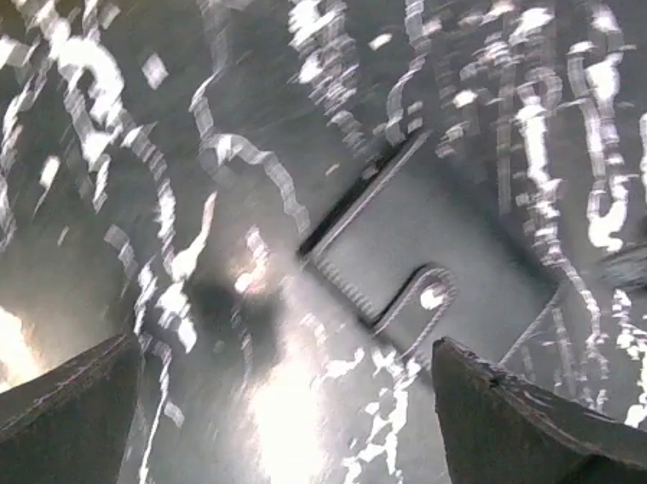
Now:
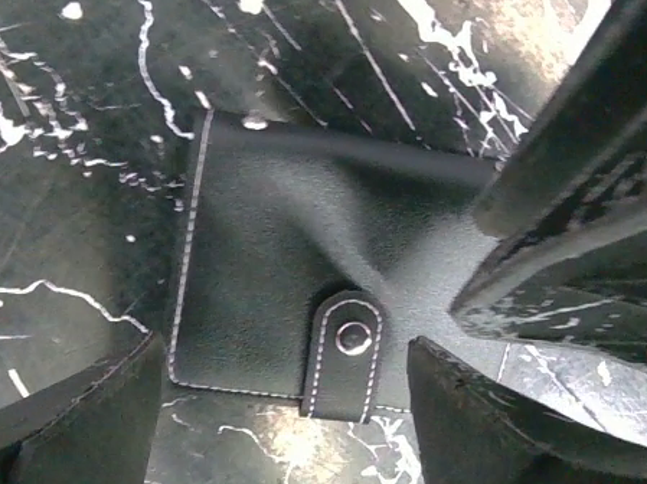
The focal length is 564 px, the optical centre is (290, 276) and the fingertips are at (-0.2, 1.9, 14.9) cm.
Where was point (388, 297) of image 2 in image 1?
[462, 282]
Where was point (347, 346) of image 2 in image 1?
[425, 300]
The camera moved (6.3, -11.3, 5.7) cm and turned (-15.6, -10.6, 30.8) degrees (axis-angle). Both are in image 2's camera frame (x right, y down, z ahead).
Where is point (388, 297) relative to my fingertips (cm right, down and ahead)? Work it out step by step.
Match in image 1: (462, 282)
Lens distortion: small
Without the rotation = (462, 282) rotated by (15.6, 10.6, -30.8) degrees = (525, -7)
Disparity in y = -7 - 297 = -304 px
Pixels from centre = -7 - 276 = -283 px
Depth = (focal length * move down - pixels from centre * move ahead) / disparity = (564 * (-11.3) - (-283) * 5.7) / (-304) = (-6373.2 - (-1613.1)) / (-304) = -4760.1 / (-304) = 15.7 cm
Right of the camera = (x - centre x) * depth / focal length = (388 - 290) * 15.7 / 564 = 2.7 cm
Down from the camera = (y - centre y) * depth / focal length = (297 - 276) * 15.7 / 564 = 0.6 cm
From the fingertips = (right, down, depth) - fingertips = (2.7, 0.6, 15.7) - (-0.2, 1.9, 14.9) = (2.9, -1.3, 0.8) cm
Would the fingertips close on that exact spot? no
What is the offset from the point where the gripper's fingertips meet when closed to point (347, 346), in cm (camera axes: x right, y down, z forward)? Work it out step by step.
Match in image 1: (425, 300)
Lens distortion: small
Without the rotation = (425, 300) rotated by (15.6, 10.6, -30.8) degrees = (495, 36)
Disparity in y = 36 - 346 = -310 px
Pixels from centre = 36 - 276 = -240 px
Depth = (focal length * move down - pixels from centre * move ahead) / disparity = (564 * (-11.3) - (-240) * 5.7) / (-310) = (-6373.2 - (-1368)) / (-310) = -5005.2 / (-310) = 16.1 cm
Right of the camera = (x - centre x) * depth / focal length = (347 - 290) * 16.1 / 564 = 1.6 cm
Down from the camera = (y - centre y) * depth / focal length = (346 - 276) * 16.1 / 564 = 2.0 cm
From the fingertips = (right, down, depth) - fingertips = (1.6, 2.0, 16.1) - (-0.2, 1.9, 14.9) = (1.8, 0.1, 1.2) cm
Would the fingertips close on that exact spot? maybe
